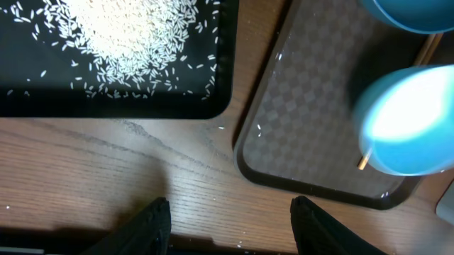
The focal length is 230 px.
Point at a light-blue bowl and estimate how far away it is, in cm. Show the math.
Location: (404, 108)
Edge pixels: (403, 69), (403, 175)
Apparent span = 175 - 69 = 106 px
Actual span ≈ 11.8 cm
Distance from the camera = focal length * actual span / apparent span = 230 * 11.8 / 106 = 25.6 cm
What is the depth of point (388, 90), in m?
0.23
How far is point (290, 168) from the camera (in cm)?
30.1
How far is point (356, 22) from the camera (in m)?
0.25
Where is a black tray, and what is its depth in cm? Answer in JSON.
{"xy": [30, 57], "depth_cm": 20.3}
